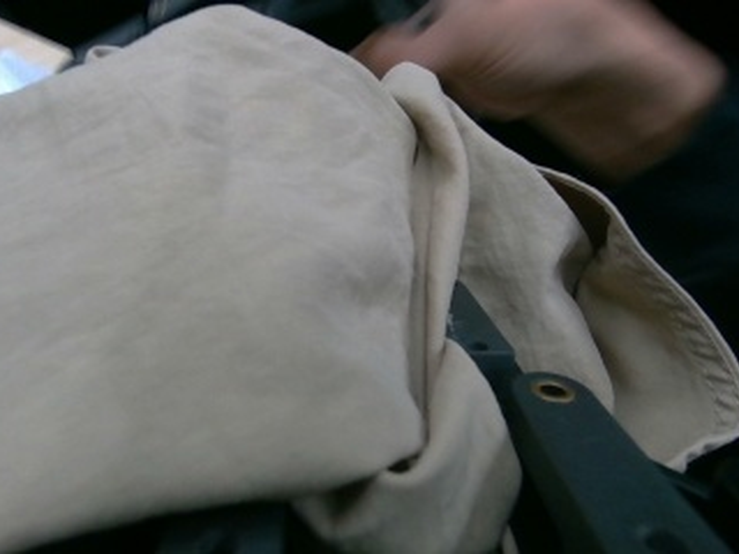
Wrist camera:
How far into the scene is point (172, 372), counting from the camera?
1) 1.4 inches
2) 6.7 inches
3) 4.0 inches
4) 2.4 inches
4) 2.4 inches
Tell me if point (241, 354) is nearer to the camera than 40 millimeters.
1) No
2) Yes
1) No
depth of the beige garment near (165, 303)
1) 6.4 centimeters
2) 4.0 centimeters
1) 6.4 centimeters
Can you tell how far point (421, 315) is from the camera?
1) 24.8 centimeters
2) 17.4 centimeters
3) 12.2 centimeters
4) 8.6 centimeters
4) 8.6 centimeters
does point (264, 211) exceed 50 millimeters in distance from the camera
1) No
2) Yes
2) Yes
